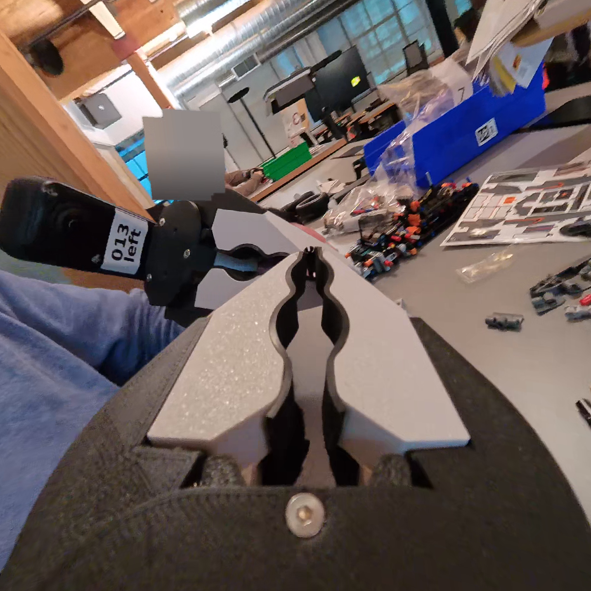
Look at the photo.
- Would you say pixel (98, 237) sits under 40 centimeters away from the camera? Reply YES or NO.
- YES
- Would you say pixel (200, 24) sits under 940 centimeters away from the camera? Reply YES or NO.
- YES
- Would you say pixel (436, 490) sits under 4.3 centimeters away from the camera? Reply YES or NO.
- NO
